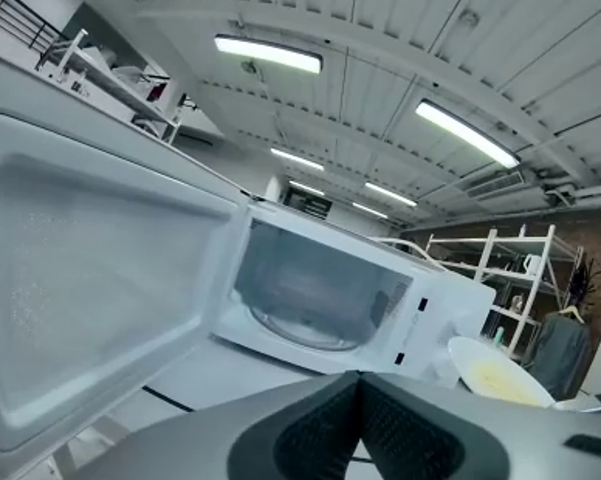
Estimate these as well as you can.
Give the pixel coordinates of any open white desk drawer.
Open white desk drawer not found
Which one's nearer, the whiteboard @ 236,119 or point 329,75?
No whiteboard in view
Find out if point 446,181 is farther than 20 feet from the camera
No
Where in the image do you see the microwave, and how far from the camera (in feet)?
324,293, 2 feet
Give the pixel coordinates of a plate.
501,369
